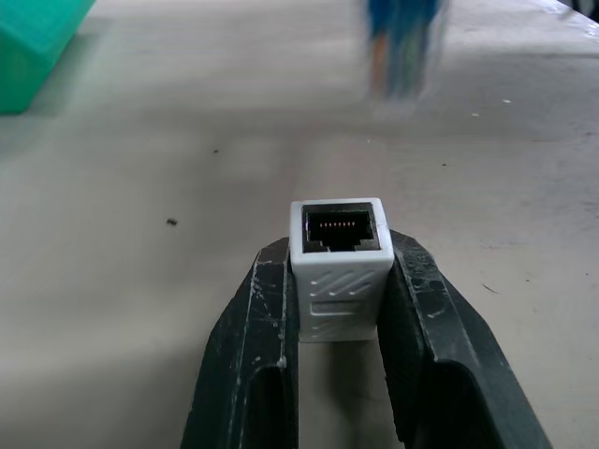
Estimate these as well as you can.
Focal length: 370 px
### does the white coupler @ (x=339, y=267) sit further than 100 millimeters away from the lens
No

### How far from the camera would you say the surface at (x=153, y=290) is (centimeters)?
10.2

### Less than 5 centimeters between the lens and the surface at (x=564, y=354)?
No

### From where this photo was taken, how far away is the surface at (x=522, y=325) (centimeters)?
9.3

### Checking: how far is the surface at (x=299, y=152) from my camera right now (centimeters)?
14.2

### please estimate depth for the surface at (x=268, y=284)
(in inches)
2.9

